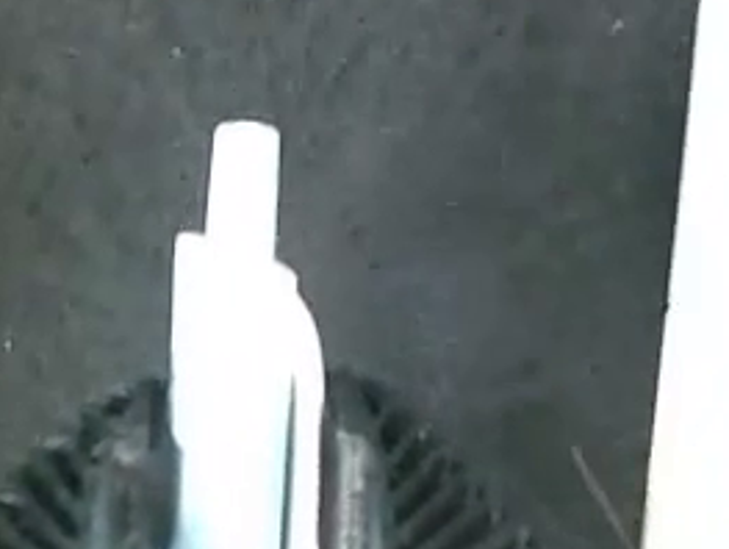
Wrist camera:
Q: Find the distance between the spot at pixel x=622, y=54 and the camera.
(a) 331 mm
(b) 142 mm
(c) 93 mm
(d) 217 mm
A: b
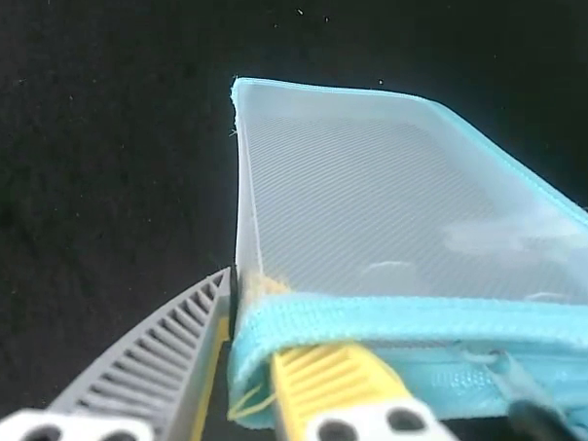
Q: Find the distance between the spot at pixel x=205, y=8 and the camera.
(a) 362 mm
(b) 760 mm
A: a
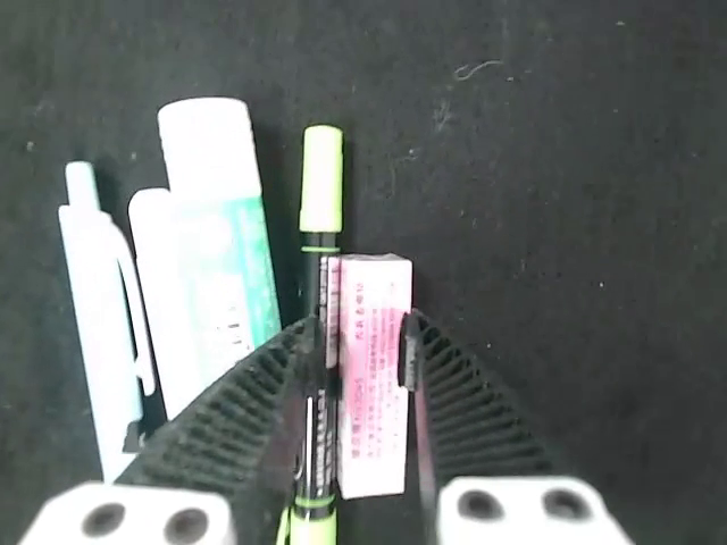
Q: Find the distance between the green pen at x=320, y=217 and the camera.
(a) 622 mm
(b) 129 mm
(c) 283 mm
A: b
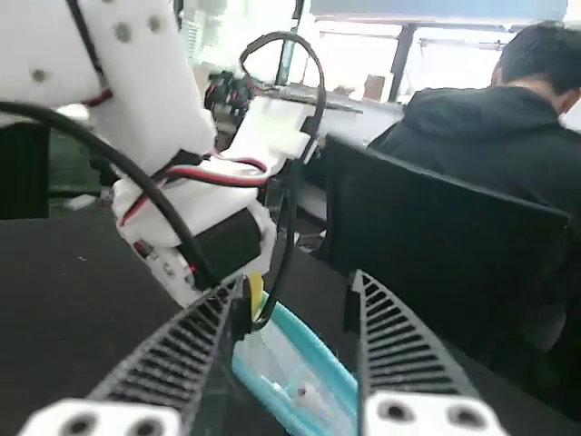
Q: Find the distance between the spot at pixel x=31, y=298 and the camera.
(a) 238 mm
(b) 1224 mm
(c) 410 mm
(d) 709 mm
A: c
